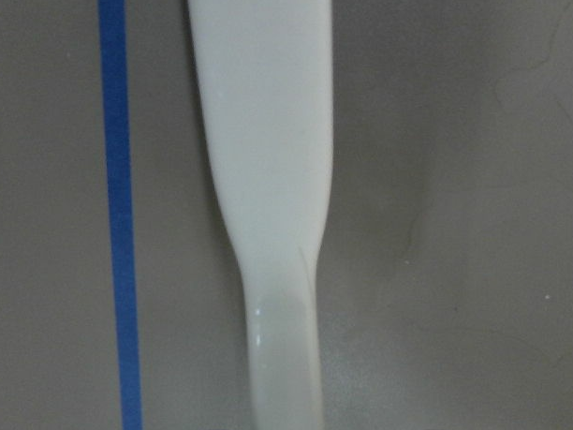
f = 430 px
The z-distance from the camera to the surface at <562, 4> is 16.8 cm.
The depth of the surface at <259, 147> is 16.6 cm.
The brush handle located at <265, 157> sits 16.7 cm from the camera.
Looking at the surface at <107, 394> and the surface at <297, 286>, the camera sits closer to the surface at <297, 286>.
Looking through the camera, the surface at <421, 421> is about 22.6 cm away.
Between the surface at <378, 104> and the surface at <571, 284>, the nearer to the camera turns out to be the surface at <378, 104>.
